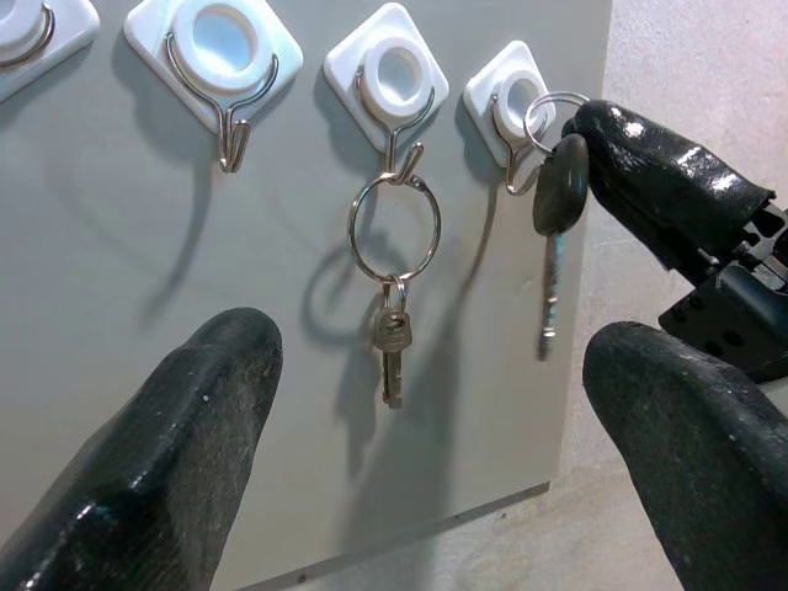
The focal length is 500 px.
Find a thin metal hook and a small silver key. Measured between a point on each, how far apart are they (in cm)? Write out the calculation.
Thin metal hook: at (234, 132), depth: about 16.7 cm
Small silver key: at (392, 323), depth: about 20.4 cm
Offset across the image: about 8.4 cm
Depth offset = 20.4 - 16.7 = 3.7 cm
Distance = sqrt(offset across the image^2 + depth offset^2) = sqrt(8.4^2 + 3.7^2) = 9.2 cm
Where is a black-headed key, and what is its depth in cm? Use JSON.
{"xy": [562, 185], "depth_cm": 17.4}
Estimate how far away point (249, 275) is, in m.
0.180
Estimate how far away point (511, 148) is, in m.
0.227
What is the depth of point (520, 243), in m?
0.244
